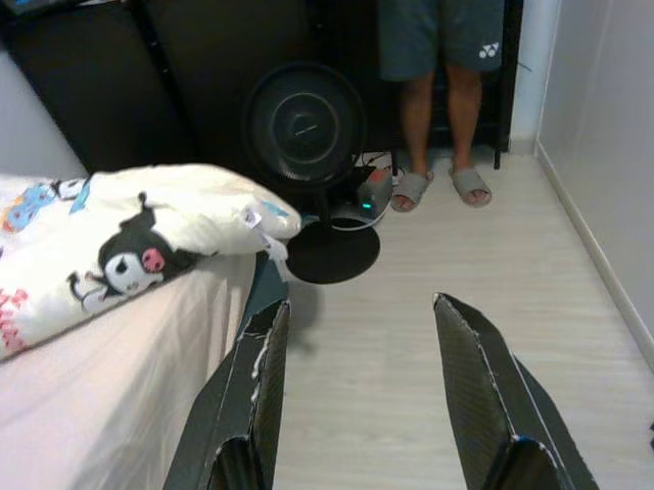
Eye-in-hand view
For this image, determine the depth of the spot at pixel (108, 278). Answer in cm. It's 69.5 cm away.
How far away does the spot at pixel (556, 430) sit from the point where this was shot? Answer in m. I'd say 0.067 m.
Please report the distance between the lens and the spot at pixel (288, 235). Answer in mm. 882 mm, roughly.
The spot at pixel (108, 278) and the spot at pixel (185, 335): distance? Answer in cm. Roughly 15.9 cm in a straight line.
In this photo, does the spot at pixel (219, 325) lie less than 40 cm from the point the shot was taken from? no
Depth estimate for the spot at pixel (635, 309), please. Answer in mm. Looks like 991 mm.
